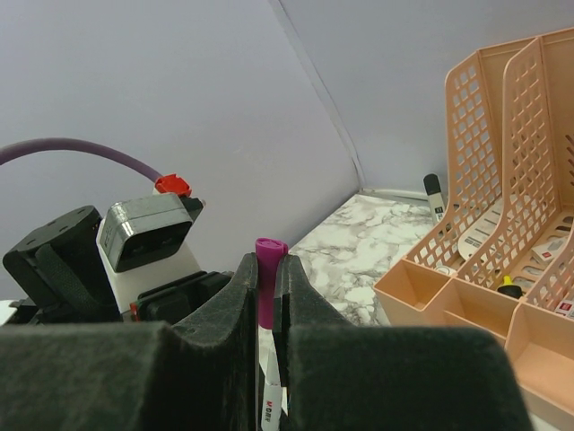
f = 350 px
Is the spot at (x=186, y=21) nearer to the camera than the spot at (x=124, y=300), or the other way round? the spot at (x=124, y=300)
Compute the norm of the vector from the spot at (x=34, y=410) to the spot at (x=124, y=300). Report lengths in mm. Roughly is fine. about 193 millimeters
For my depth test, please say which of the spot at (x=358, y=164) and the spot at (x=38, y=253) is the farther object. the spot at (x=358, y=164)
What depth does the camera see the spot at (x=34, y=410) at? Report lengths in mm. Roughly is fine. about 30 millimeters
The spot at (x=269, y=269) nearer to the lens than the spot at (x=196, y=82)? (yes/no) yes
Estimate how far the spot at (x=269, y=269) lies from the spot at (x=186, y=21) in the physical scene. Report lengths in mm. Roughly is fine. about 689 millimeters
